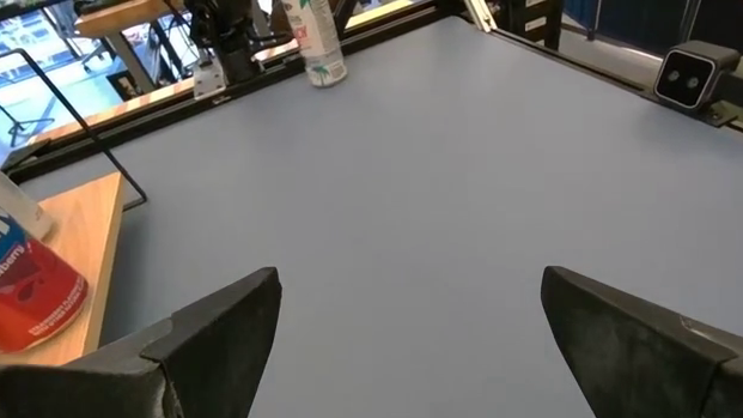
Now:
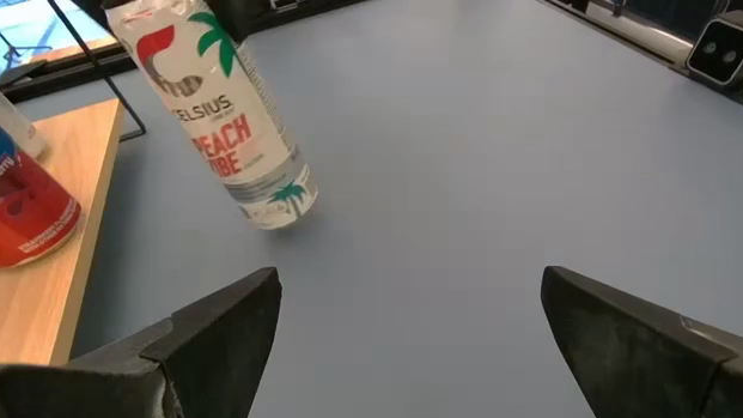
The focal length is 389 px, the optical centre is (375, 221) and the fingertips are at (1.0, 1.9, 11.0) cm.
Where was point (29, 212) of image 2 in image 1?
[38, 296]
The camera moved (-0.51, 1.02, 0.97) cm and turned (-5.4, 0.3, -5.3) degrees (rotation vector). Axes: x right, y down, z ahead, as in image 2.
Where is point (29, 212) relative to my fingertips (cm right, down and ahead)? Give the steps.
Same point in image 1: (38, 296)
Lens distortion: small
With the camera's turn undone = (38, 296) rotated by (5.4, -0.3, 5.3) degrees = (34, 228)
Parallax in y = 228 - 212 = 16 px
Pixels from centre = 228 - 221 = 7 px
Depth = (focal length · move down - pixels from centre · move ahead) / parallax = (389 · 1.02 - 7 · 0.97) / 16 = (396.78 - 6.79) / 16 = 389.99 / 16 = 24.4 cm
Right of the camera ≈ -22.1 cm
Down from the camera ≈ -0.6 cm
From the fingertips = (right, down, depth) - fingertips = (-22.1, -0.6, 24.4) - (1.0, 1.9, 11.0) = (-23.1, -2.5, 13.4) cm
Would closing now pinch that exact spot? no
